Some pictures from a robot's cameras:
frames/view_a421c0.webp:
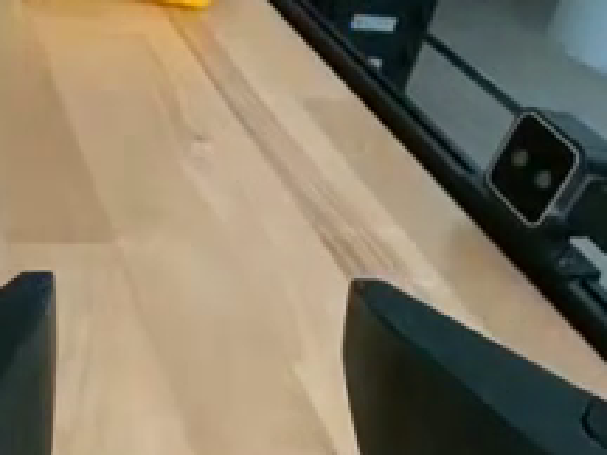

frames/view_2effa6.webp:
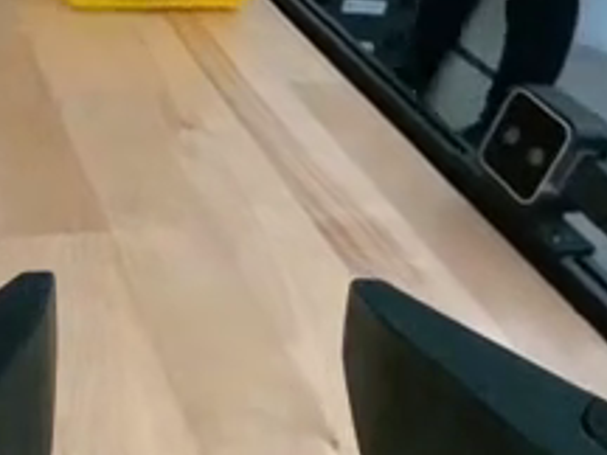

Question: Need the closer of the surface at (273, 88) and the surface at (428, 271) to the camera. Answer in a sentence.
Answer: The surface at (428, 271) is nearer.

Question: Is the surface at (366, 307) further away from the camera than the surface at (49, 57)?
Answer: no

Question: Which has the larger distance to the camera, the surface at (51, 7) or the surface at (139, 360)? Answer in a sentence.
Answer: I think the surface at (51, 7).

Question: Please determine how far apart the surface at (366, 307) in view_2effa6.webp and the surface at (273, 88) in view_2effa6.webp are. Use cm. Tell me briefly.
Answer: About 40.5 centimetres apart.

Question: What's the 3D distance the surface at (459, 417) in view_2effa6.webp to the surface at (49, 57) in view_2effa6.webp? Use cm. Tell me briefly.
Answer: Around 42.2 centimetres, point to point.

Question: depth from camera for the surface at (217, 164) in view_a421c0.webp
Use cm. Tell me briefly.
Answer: Roughly 43.6 centimetres.

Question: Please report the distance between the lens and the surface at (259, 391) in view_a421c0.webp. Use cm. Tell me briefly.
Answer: Looks like 31.5 centimetres.

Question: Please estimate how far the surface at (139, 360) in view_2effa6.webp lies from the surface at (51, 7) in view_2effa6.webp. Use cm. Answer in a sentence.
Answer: It comes to 29.6 centimetres.

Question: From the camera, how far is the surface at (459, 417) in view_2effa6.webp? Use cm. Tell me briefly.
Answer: Depth: 8.3 centimetres.

